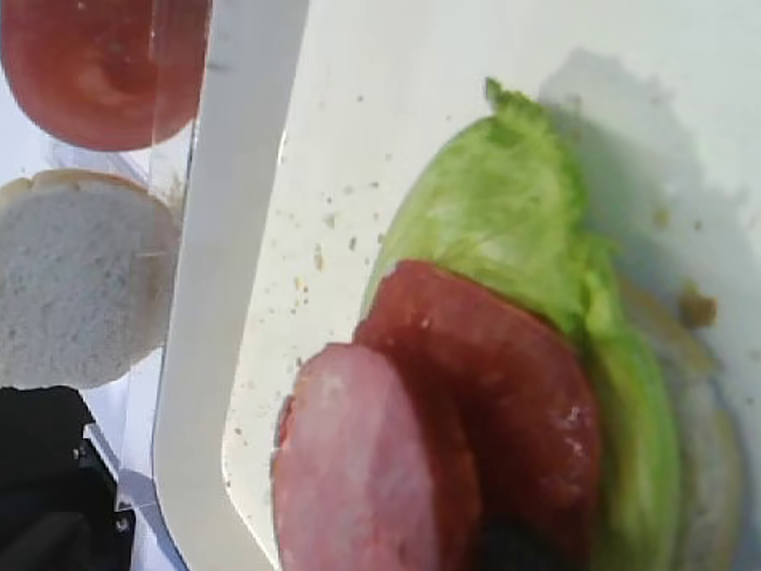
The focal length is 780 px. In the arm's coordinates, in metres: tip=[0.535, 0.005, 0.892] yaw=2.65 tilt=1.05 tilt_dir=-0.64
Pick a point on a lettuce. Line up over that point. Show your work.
Lettuce: at (525, 208)
Where the gripper would land: (340, 505)
Gap right in the picture ≈ 0.000 m
Gap up in the picture ≈ 0.047 m
Picture right, in the arm's axes = (cos(yaw), sin(yaw)) = (cos(2.65), sin(2.65)) = (-0.882, 0.472)
Picture up, in the arm's axes = (-sin(yaw), cos(yaw)) = (-0.472, -0.882)
Move = gap right × picture right + gap up × picture up = 0.000 × (-0.882, 0.472) + 0.047 × (-0.472, -0.882) = (-0.022, -0.041) m
New position = tip + move = (0.535, 0.005) + (-0.022, -0.041) = (0.513, -0.036) m
Length of the move = √((-0.022)² + (-0.041)²) = 0.047 m
Already lined up (within 0.02 m)? 0.047 ≥ 0.02, so no
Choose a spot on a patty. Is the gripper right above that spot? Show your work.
Patty: at (370, 511)
Where the gripper would land: (340, 505)
Gap right in the picture ≈ 0.007 m
Gap up in the picture ≈ 0.002 m
Picture right, in the arm's axes = (cos(yaw), sin(yaw)) = (cos(2.65), sin(2.65)) = (-0.882, 0.472)
Picture up, in the arm's axes = (-sin(yaw), cos(yaw)) = (-0.472, -0.882)
Move = gap right × picture right + gap up × picture up = 0.007 × (-0.882, 0.472) + 0.002 × (-0.472, -0.882) = (-0.007, 0.002) m
New position = tip + move = (0.535, 0.005) + (-0.007, 0.002) = (0.528, 0.007) m
Length of the move = √((-0.007)² + 0.002²) = 0.007 m
Lined up (within 0.02 m)? 0.007 < 0.02, so yes
